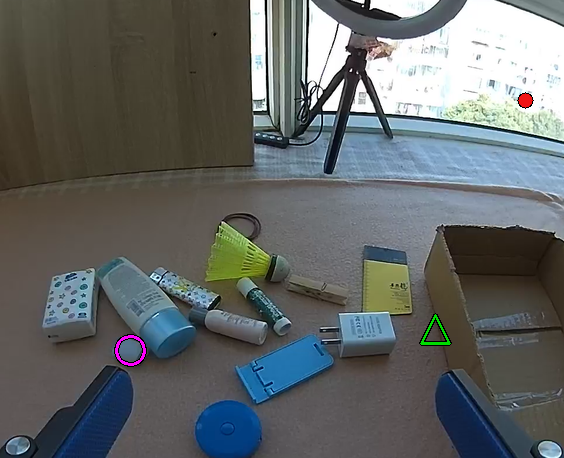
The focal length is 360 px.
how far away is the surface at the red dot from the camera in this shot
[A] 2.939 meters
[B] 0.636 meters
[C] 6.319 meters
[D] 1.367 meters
[B] 0.636 meters
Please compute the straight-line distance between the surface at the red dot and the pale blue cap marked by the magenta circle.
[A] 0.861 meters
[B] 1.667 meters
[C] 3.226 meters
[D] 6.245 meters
[A] 0.861 meters
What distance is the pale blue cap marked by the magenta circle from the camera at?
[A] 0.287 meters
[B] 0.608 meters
[A] 0.287 meters
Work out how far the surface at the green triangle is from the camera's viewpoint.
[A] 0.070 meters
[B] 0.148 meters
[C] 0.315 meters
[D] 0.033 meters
[C] 0.315 meters
